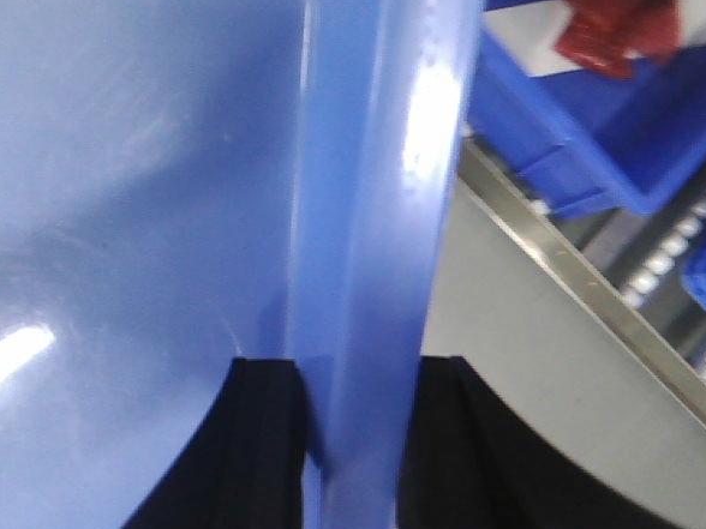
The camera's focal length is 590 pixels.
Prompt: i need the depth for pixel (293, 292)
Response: About 14.9 centimetres.

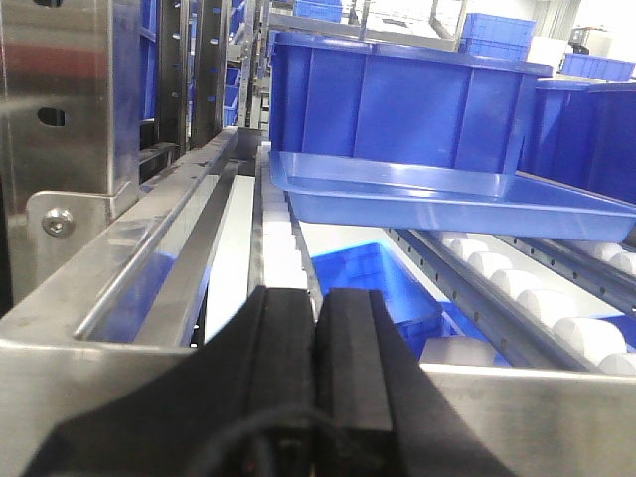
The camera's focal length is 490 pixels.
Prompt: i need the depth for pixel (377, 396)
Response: About 7.4 centimetres.

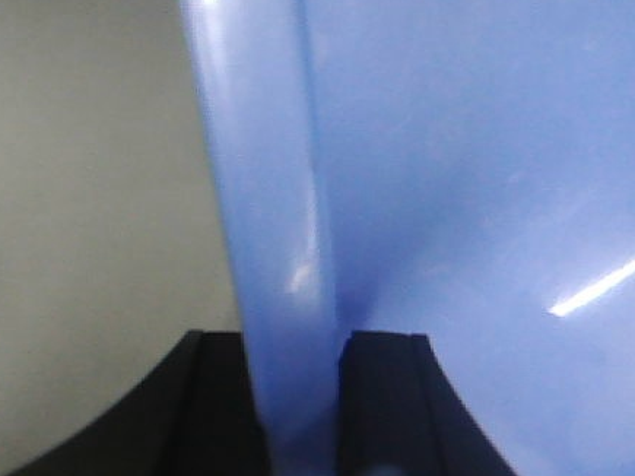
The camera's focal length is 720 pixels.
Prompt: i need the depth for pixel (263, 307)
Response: About 8.5 centimetres.

